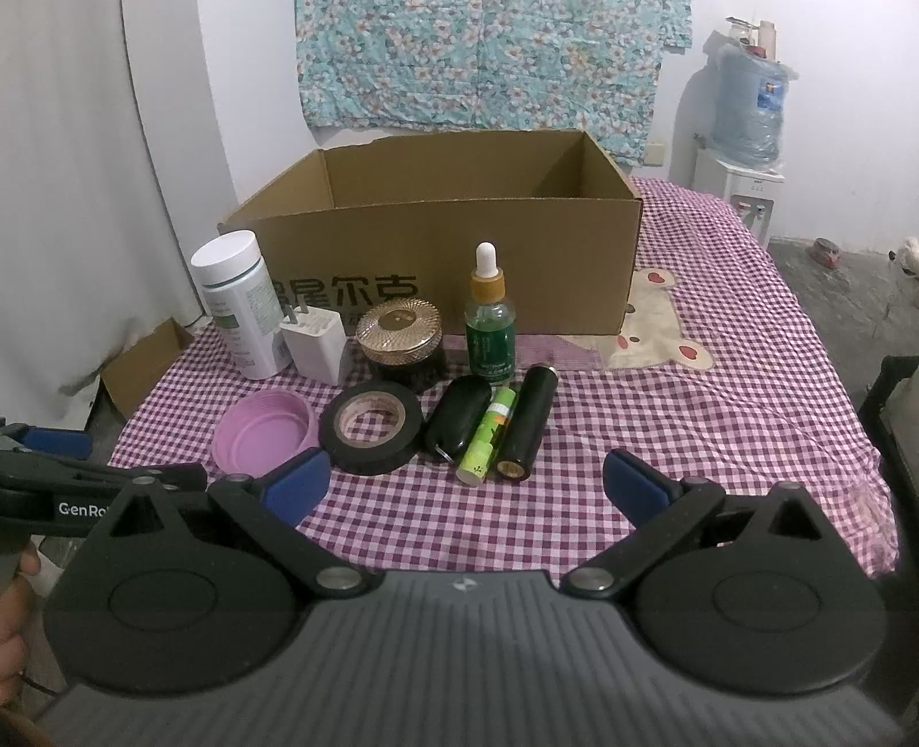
In reality, the dropper bottle is 34 millimetres wide.
Between the cardboard box @ (359, 226) and the blue patterned cloth @ (374, 63), the one more in the foreground is the cardboard box.
The distance from the camera to the dropper bottle is 290 millimetres.
